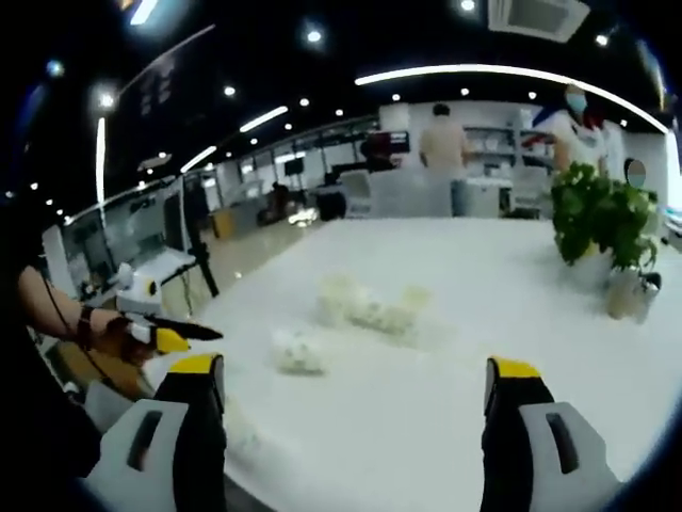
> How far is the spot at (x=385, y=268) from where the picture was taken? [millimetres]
About 663 mm.
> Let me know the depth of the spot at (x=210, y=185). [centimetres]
About 482.0 cm.
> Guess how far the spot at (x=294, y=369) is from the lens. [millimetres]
About 349 mm.
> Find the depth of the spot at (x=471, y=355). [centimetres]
About 31.0 cm.
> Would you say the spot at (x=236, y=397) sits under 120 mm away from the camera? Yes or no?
No.
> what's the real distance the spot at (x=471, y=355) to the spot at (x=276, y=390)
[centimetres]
About 32.1 cm.
